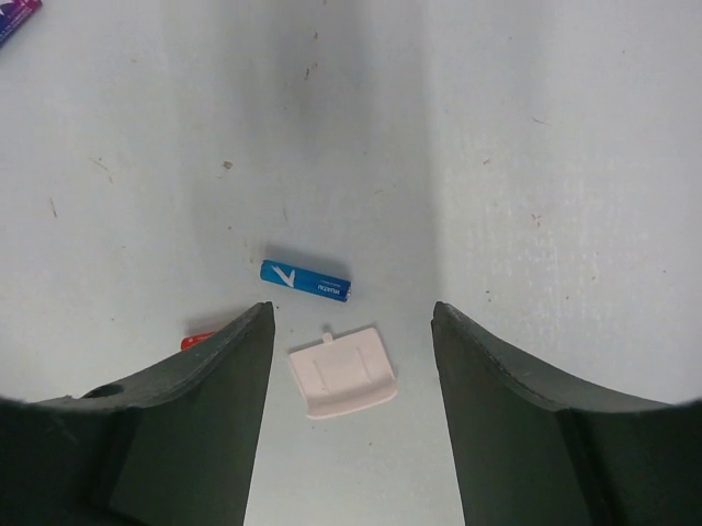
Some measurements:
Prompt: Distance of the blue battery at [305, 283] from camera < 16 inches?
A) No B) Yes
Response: B) Yes

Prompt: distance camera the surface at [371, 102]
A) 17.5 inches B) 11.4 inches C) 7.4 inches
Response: C) 7.4 inches

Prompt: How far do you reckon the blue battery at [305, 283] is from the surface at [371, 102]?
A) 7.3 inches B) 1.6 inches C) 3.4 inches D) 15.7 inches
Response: C) 3.4 inches

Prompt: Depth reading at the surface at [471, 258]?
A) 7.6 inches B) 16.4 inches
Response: A) 7.6 inches

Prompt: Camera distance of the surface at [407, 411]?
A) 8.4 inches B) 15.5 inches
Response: A) 8.4 inches

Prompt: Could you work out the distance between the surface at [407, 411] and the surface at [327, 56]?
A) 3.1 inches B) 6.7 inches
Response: B) 6.7 inches

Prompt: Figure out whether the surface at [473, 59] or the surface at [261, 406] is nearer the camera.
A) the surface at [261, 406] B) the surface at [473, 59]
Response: A) the surface at [261, 406]

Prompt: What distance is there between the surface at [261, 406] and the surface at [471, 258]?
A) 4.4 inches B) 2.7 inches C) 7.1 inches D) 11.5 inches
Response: A) 4.4 inches

